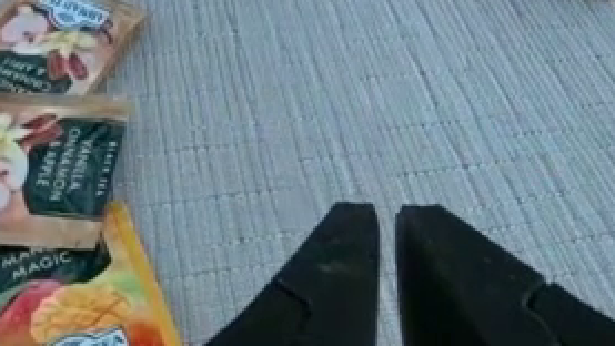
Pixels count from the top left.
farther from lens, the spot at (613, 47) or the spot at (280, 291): The spot at (613, 47)
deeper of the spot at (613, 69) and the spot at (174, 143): The spot at (613, 69)
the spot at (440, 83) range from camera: 325 millimeters
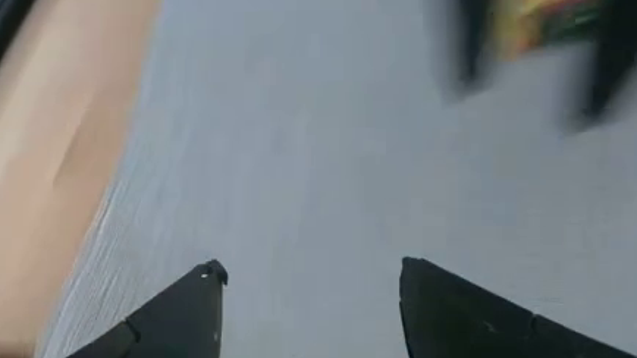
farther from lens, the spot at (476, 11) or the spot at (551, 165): The spot at (551, 165)
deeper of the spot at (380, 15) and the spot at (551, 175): The spot at (380, 15)
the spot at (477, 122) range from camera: 272 millimeters
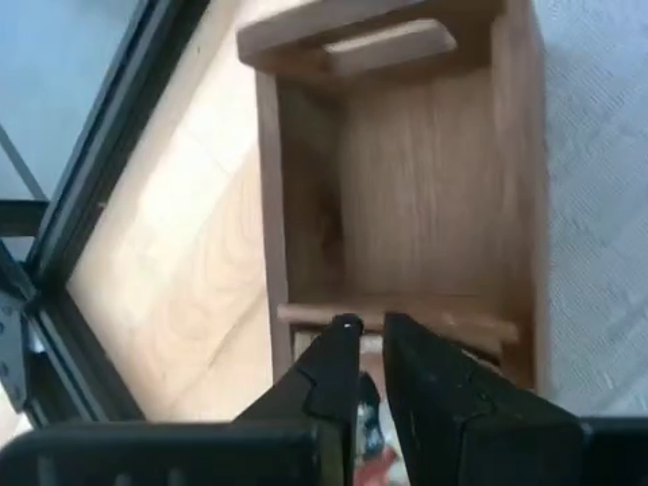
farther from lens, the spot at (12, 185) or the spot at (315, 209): The spot at (12, 185)
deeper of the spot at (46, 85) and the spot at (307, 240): The spot at (46, 85)
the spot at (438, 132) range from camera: 148 millimeters
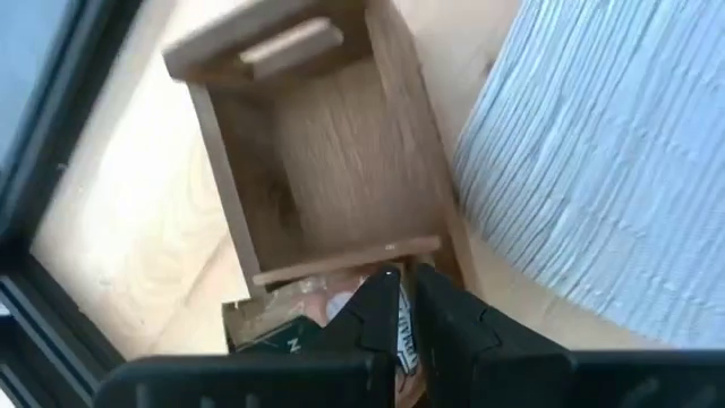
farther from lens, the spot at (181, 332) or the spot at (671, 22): The spot at (181, 332)
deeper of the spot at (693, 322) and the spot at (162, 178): The spot at (162, 178)
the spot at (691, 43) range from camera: 120 millimeters
